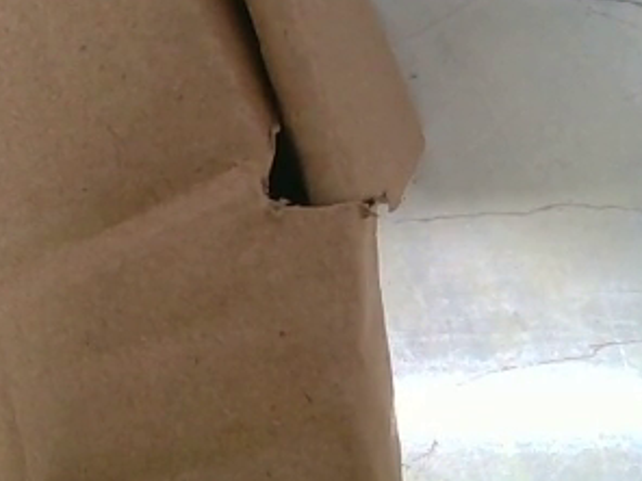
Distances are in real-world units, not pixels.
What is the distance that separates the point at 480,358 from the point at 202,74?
7.0cm

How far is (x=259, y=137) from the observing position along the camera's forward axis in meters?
0.097

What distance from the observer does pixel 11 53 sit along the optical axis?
110 millimetres

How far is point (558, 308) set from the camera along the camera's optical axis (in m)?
0.137

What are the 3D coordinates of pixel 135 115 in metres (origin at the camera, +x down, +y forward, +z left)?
(-0.016, 0.104, 0.023)

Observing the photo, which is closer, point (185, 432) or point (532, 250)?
point (185, 432)

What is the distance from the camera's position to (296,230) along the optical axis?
89 millimetres

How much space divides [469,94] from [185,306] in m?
0.059

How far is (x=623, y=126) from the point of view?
12.7 cm

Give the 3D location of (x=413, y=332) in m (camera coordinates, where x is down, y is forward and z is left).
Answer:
(0.015, 0.143, -0.015)

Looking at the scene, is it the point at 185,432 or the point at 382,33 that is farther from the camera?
the point at 382,33

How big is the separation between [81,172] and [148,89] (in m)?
0.015

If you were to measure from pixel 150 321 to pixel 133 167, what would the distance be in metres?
0.021

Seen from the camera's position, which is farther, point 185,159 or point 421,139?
point 421,139

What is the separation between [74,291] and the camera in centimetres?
10.4

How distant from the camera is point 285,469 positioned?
8.8cm

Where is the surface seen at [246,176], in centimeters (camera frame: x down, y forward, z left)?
(-0.7, 9.5, 0.9)

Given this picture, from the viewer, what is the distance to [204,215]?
0.312 feet

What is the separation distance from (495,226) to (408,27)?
33 mm

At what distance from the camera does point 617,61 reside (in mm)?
125

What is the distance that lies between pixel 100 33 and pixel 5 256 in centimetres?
3.4
